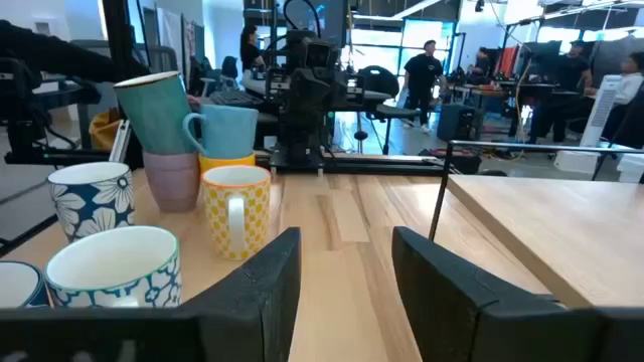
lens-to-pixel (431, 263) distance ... 0.08 m
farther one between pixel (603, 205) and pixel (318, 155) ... pixel (318, 155)
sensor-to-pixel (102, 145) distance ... 1.39 m
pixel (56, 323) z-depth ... 0.03 m
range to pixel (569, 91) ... 4.16 m
